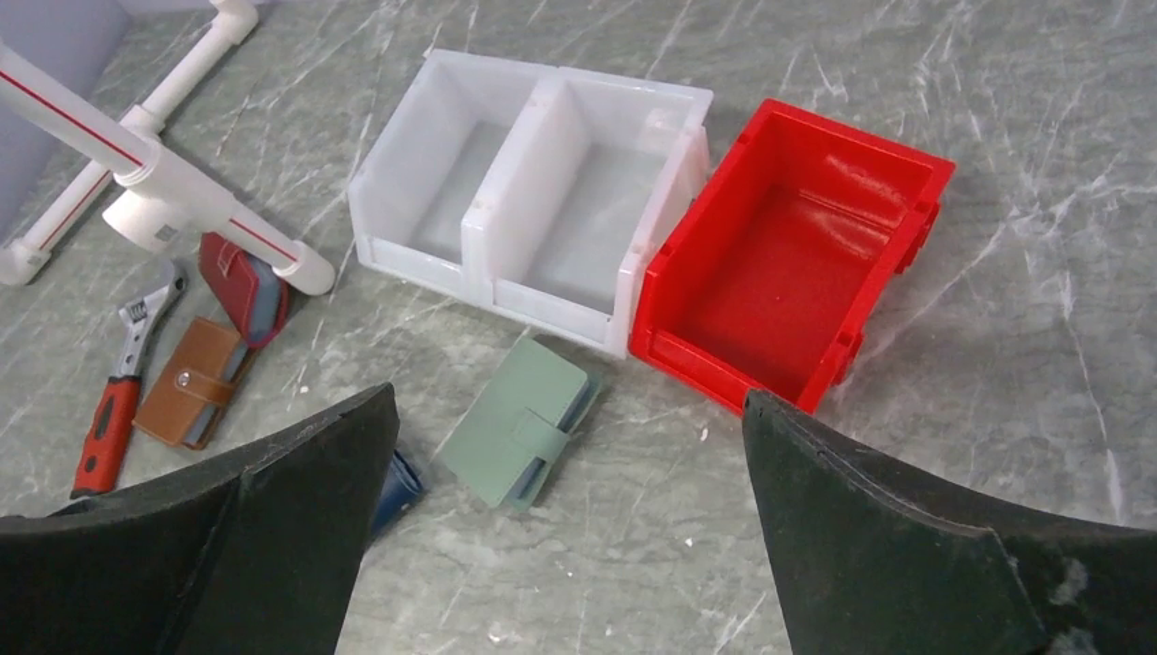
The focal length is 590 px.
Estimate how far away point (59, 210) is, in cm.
63.8
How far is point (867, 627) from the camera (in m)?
0.082
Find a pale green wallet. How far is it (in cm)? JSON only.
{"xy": [504, 446], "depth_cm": 38.9}
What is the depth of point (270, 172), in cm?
60.4
